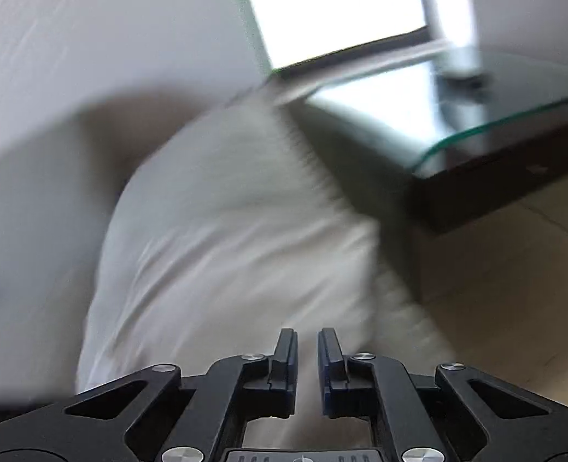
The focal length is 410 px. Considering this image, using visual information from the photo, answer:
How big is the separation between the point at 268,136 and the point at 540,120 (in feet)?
1.16

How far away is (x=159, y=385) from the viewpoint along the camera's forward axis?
3.16 inches

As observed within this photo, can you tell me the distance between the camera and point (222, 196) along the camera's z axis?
0.39 metres

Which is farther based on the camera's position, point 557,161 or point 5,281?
point 5,281

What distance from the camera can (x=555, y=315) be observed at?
0.67 meters

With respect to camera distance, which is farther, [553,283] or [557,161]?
[553,283]

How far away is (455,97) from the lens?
0.54 meters

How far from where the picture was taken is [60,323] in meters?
0.48

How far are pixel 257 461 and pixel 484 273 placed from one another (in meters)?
0.88

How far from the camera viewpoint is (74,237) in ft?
2.04

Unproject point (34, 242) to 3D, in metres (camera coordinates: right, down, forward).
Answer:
(-0.432, 0.014, 0.613)

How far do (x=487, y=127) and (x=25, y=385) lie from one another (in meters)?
0.63

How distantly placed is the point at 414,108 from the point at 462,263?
45.4 cm

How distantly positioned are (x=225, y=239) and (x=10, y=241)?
1.732 ft

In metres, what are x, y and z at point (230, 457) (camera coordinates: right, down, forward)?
(-0.009, 0.036, 0.057)

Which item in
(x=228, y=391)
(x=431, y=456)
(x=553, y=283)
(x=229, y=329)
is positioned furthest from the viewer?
(x=553, y=283)

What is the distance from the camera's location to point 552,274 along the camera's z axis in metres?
0.74

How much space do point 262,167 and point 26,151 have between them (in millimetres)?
467

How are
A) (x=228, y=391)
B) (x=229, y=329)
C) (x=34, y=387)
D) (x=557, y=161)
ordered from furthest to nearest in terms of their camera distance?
(x=557, y=161)
(x=34, y=387)
(x=229, y=329)
(x=228, y=391)

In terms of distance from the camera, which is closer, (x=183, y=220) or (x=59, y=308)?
(x=183, y=220)

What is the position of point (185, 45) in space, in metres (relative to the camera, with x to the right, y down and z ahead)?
(-0.190, -0.354, 0.706)

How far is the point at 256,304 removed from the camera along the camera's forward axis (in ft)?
0.79

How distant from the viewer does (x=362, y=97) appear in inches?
26.27
